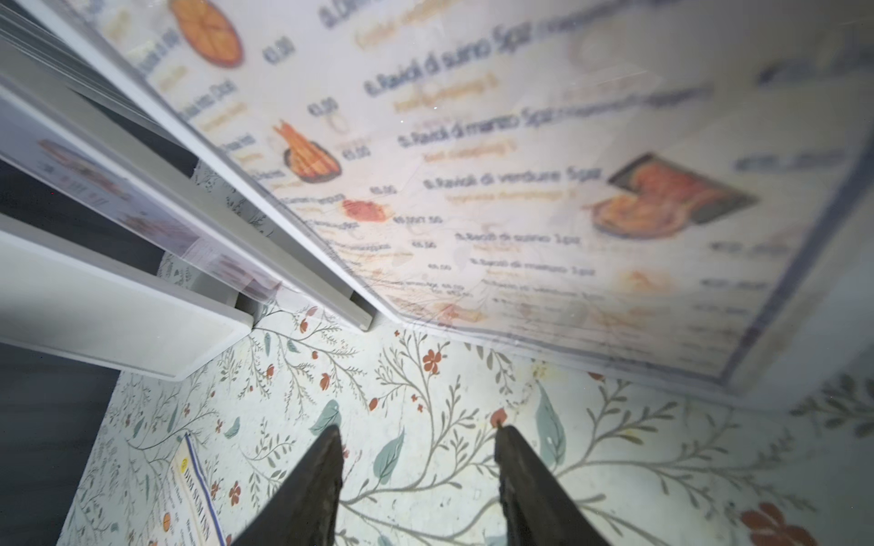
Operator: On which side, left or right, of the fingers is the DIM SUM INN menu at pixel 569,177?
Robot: right
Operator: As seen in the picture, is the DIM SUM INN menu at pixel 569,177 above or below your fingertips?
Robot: above
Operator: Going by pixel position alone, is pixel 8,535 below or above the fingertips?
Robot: below
